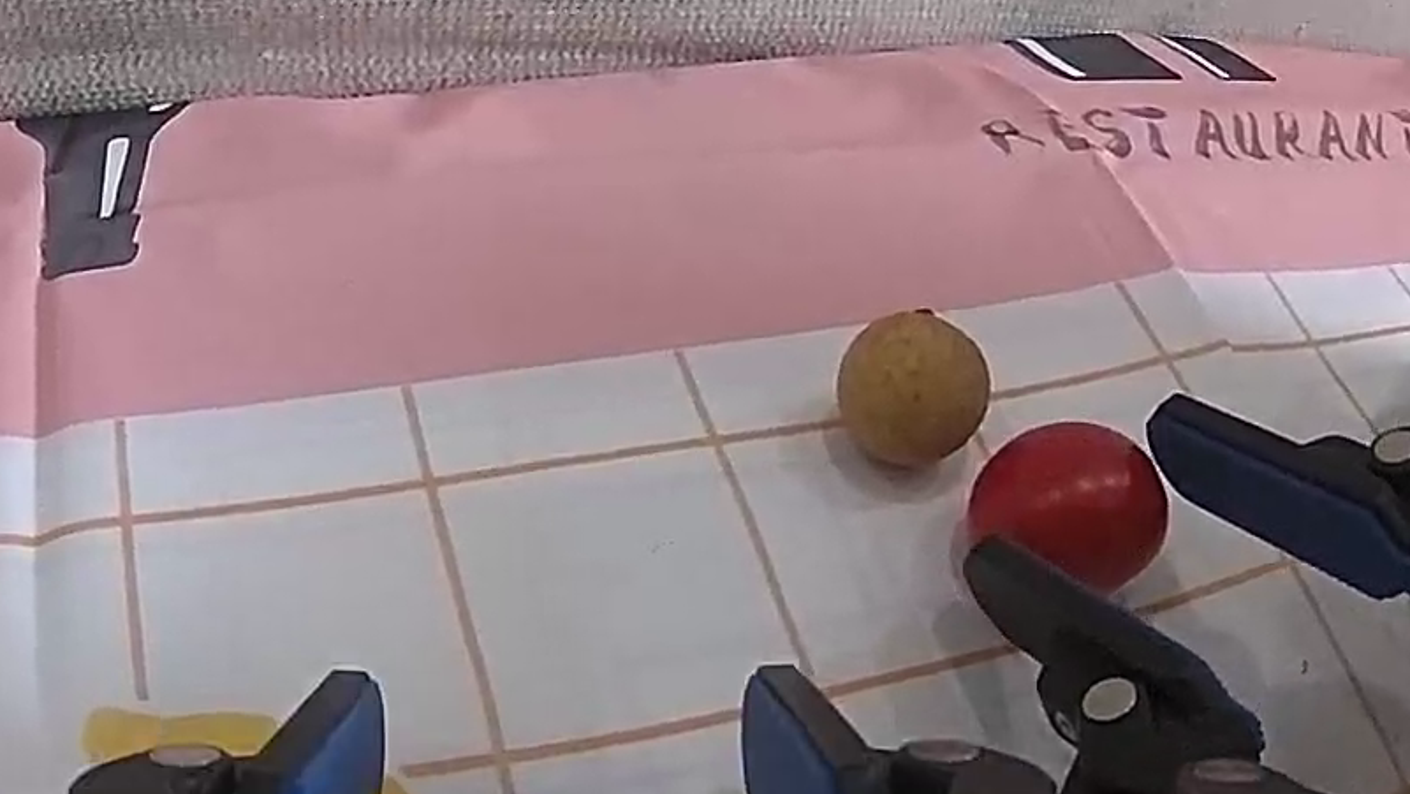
What's the small brown fruit's width?
[A] 4 inches [B] 1 inch [C] 2 inches
Answer:
B
Guess how far the red tomato located at (1078,493) is from the lens.
[A] 26 inches [B] 7 inches [C] 4 inches [D] 14 inches
Answer:
B
Work out how far the small brown fruit is from the camera's viewpoint.
[A] 4 inches [B] 2 inches [C] 8 inches
Answer:
C
